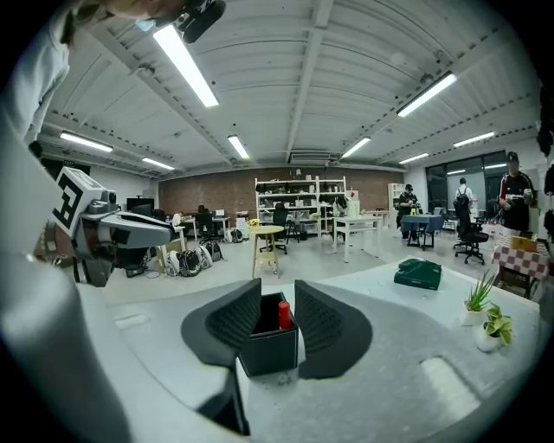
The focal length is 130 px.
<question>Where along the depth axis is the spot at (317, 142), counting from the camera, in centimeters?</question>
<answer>327.6 cm.</answer>
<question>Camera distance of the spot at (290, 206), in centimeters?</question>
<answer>419.5 cm.</answer>
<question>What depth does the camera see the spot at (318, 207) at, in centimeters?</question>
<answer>400.6 cm.</answer>
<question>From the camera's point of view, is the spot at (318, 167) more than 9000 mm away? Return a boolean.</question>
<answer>False</answer>
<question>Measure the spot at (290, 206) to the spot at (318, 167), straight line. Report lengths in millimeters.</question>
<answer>1702 mm.</answer>
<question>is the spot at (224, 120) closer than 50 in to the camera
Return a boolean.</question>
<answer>False</answer>
